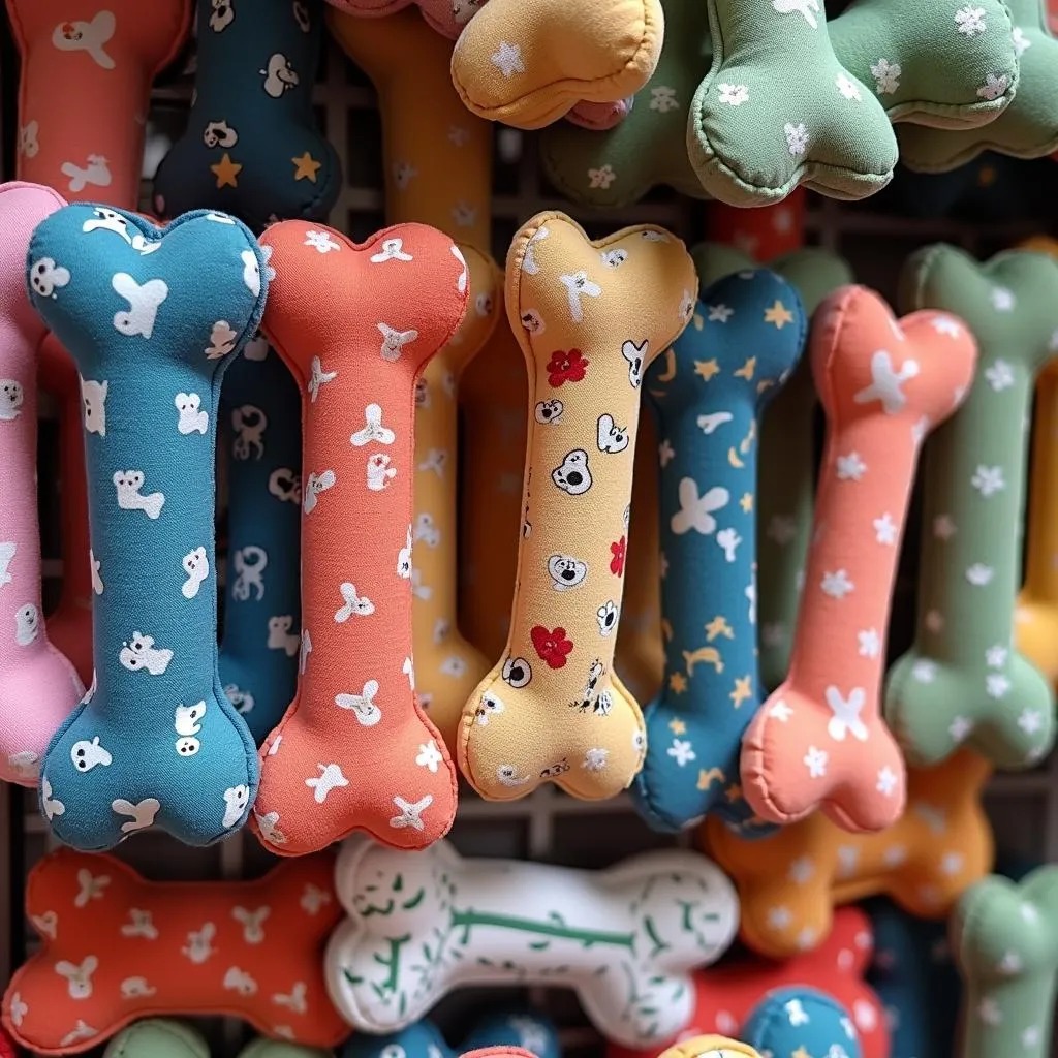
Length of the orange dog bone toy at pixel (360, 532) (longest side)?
17.1cm
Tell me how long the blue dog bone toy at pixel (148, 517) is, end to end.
16.4cm
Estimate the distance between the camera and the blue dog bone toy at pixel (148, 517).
45.9cm
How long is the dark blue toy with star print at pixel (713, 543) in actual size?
17.0cm
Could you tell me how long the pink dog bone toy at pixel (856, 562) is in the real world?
16.2cm
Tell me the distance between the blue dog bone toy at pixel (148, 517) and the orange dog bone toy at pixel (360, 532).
5.8cm
